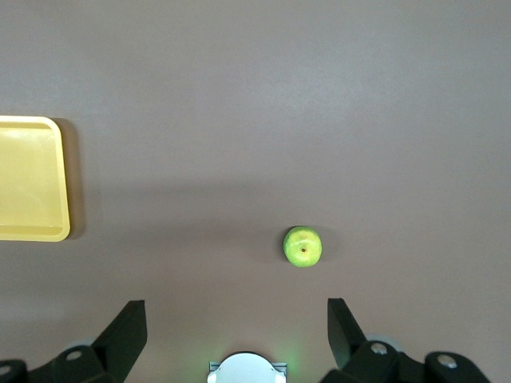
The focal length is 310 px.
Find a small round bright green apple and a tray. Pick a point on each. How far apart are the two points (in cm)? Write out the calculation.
Small round bright green apple: at (302, 241), depth: about 60.5 cm
Tray: at (34, 211), depth: about 67.8 cm
Difference in the image plane: about 58.3 cm
Depth difference = 67.8 - 60.5 = 7.3 cm
Straight-line distance = sqrt(difference in the image plane^2 + depth difference^2) = sqrt(58.3^2 + 7.3^2) = 58.8 cm
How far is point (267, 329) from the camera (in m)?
0.716
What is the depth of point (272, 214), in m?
0.660
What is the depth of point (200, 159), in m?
0.642
